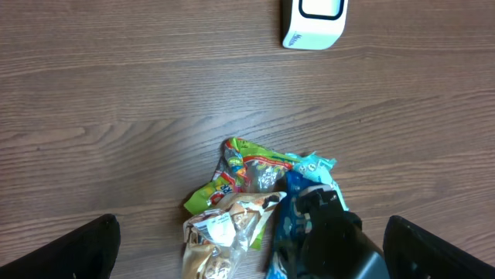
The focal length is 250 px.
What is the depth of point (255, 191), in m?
0.384
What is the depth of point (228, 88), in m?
0.414
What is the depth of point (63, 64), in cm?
36.8
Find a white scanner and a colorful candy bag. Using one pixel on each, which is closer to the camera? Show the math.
White scanner: pixel (313, 18), depth ~ 37.8 cm
Colorful candy bag: pixel (220, 231), depth ~ 31.3 cm
Depths: 31.3 < 37.8
Answer: colorful candy bag
